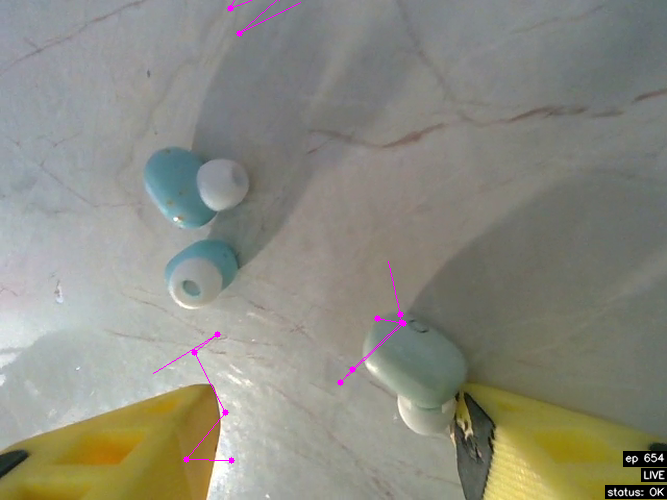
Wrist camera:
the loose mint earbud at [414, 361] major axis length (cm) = 3
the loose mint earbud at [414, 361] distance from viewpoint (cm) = 8
